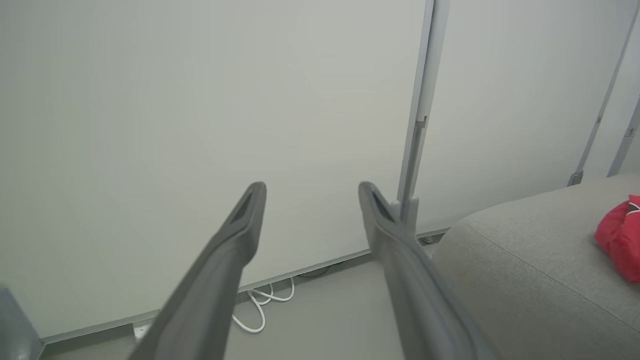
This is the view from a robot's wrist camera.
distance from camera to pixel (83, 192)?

It's roughly 17.1 inches from the lens.

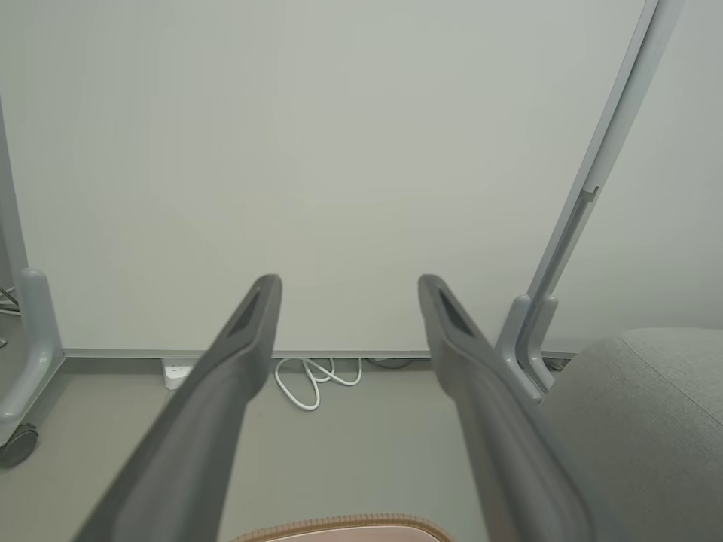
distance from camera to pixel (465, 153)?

It's roughly 25.3 inches from the lens.

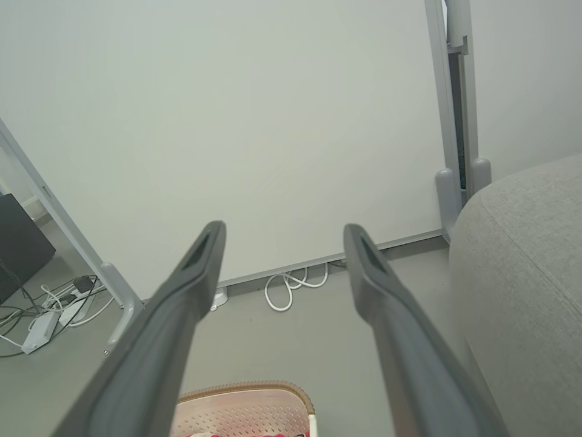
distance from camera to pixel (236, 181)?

It's roughly 28.0 inches from the lens.

